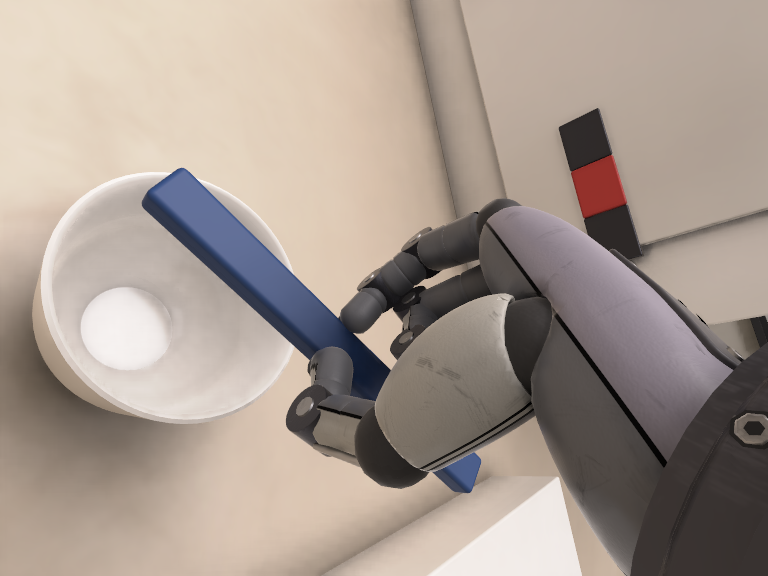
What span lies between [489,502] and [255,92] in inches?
14.87

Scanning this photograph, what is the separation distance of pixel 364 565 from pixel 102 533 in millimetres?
154

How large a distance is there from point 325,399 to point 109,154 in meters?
0.22

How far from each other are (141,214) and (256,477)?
6.41 inches

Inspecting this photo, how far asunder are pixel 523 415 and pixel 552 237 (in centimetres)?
3.7

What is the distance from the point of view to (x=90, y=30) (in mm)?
262

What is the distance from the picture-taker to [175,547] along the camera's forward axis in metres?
0.22

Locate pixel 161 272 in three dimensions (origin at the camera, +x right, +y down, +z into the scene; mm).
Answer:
(-119, -8, 239)

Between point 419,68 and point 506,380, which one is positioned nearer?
point 506,380

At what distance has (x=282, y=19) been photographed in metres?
0.39

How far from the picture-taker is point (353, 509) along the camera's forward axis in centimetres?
31.3

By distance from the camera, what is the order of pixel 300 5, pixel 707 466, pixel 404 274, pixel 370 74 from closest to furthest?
pixel 707 466, pixel 404 274, pixel 300 5, pixel 370 74

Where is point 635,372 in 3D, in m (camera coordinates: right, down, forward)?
(0.035, 0.012, 0.061)

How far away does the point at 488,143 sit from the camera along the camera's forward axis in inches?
20.26

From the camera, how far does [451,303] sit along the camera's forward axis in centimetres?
14.0

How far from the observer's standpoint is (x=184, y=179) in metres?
0.13

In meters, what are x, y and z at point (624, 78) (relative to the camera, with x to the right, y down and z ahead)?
(0.224, -0.195, 0.416)

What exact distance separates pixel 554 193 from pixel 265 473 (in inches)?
14.59

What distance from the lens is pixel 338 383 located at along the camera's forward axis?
0.12 m

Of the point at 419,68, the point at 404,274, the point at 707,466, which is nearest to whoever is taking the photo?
the point at 707,466

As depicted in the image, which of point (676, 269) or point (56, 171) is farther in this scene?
point (676, 269)

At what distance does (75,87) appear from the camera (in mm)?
247

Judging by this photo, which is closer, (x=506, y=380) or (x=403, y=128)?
(x=506, y=380)
